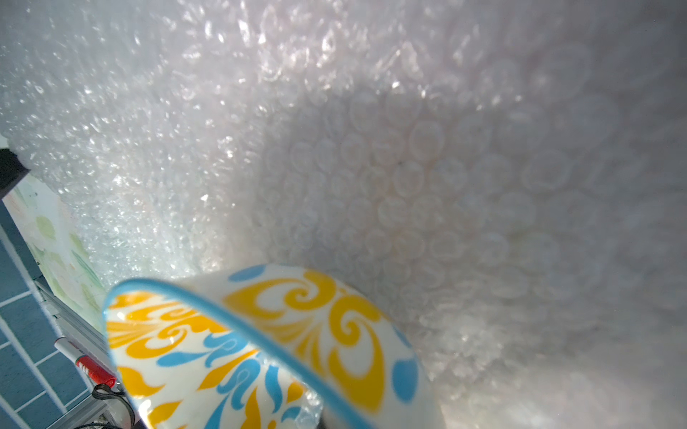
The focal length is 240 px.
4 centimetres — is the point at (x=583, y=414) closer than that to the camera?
No

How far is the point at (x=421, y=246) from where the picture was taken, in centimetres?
Roughly 8.0 centimetres from the viewpoint.

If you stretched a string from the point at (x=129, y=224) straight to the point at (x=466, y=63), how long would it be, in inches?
Roughly 8.2 inches in a straight line.

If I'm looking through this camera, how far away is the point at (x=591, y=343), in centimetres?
About 6.9 centimetres.

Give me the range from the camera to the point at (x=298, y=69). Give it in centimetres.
Roughly 7.5 centimetres from the viewpoint.

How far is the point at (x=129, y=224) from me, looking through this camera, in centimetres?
It's 16.3 centimetres away.

